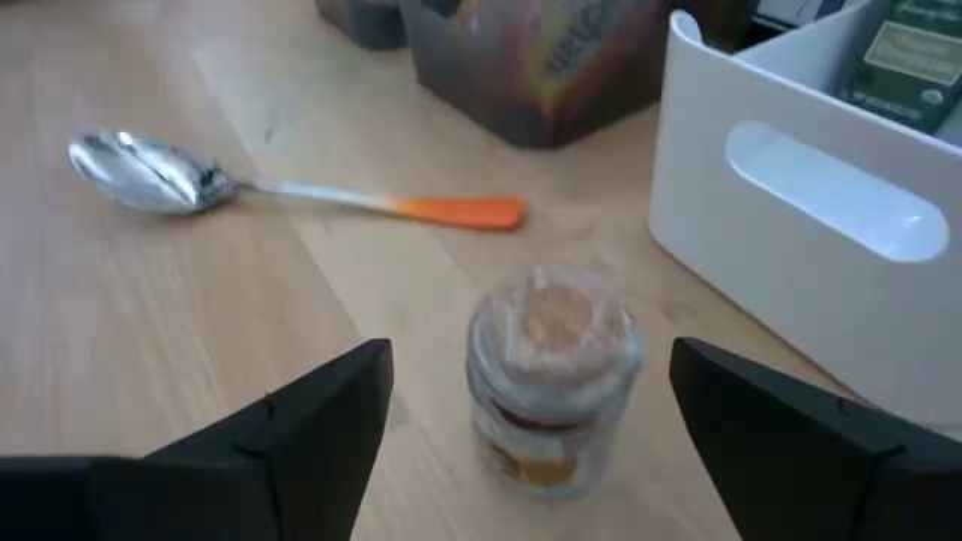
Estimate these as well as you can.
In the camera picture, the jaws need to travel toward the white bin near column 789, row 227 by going up.
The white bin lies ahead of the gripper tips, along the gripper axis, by 3.7 centimeters.
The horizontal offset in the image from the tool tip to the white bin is 7.6 centimeters right.
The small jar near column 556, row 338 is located 1.0 centimeters from the end effector's fingertips.
